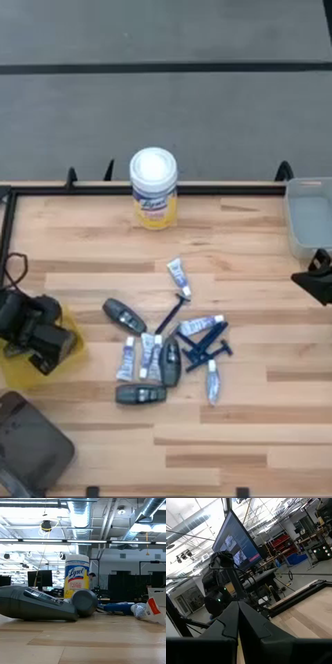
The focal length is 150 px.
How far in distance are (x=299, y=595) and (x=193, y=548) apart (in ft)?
15.382

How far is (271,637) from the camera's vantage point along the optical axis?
5.9 cm

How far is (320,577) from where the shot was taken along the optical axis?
408.3cm

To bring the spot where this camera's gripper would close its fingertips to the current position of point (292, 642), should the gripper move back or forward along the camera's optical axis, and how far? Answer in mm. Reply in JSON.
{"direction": "back", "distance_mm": 69}

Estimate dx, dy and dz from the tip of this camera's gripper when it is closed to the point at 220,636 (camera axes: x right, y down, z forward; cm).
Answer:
(-0.3, 0.3, -5.1)

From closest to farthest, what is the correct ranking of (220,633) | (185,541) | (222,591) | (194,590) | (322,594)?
1. (220,633)
2. (222,591)
3. (322,594)
4. (185,541)
5. (194,590)

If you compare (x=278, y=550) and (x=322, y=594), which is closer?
(x=322, y=594)

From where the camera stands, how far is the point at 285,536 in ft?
19.869

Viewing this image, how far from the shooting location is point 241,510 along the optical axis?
15.284 ft

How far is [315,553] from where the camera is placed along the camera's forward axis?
5.662 metres

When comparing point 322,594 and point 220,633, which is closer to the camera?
point 220,633

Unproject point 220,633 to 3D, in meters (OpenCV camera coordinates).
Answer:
(-0.012, 0.021, 0.060)

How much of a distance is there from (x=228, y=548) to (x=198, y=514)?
2978mm

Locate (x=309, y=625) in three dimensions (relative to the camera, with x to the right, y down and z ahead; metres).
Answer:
(0.205, 0.154, 0.553)

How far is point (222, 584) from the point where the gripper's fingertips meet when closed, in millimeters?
476

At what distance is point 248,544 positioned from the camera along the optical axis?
115.1 centimetres

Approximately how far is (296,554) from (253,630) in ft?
20.990

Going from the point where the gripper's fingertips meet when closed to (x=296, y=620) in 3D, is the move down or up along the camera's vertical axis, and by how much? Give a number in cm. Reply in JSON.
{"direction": "down", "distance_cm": 13.8}

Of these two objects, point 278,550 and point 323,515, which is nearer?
point 323,515

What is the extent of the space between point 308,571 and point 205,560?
341.4cm

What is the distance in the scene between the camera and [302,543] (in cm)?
586.9

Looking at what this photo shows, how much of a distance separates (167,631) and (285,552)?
4849mm

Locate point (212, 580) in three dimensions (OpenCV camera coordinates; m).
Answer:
(-0.141, -0.003, 0.566)

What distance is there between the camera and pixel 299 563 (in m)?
6.202

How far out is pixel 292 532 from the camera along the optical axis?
234.20 inches

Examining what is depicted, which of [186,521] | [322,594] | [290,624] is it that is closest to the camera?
[290,624]

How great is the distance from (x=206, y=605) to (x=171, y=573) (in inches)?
186.05
